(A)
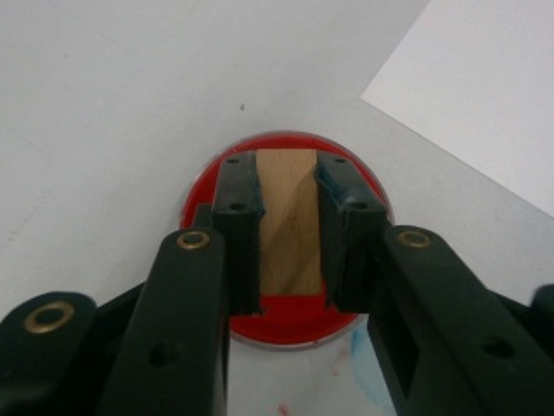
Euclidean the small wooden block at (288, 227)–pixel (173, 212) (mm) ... 71
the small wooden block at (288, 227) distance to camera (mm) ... 100
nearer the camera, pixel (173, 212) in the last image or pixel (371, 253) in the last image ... pixel (371, 253) in the last image
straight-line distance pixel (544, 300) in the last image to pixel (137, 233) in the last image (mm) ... 136
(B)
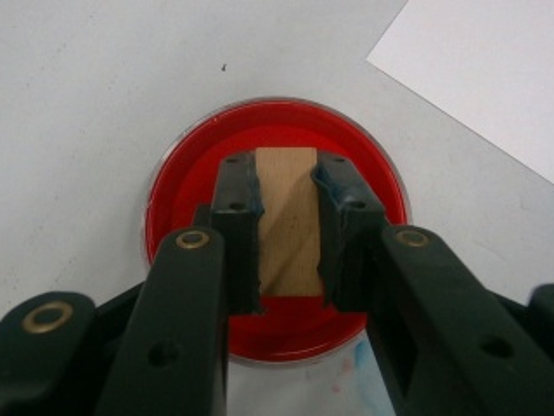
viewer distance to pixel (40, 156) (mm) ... 125
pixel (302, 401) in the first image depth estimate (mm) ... 138
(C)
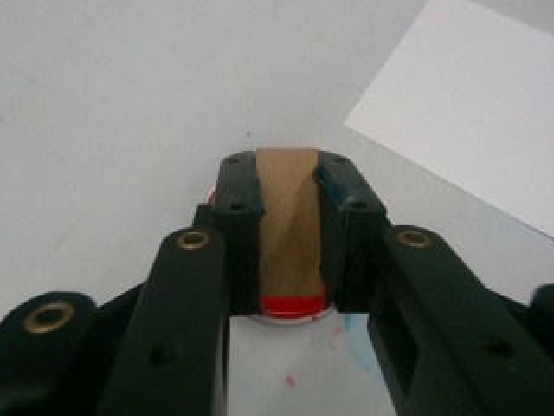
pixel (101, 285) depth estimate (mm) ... 179
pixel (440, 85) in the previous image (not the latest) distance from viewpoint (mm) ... 132
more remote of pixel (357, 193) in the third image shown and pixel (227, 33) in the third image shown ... pixel (227, 33) in the third image shown
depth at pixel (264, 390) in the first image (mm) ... 139
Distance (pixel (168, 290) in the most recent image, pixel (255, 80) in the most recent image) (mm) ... 169
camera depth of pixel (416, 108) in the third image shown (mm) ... 197
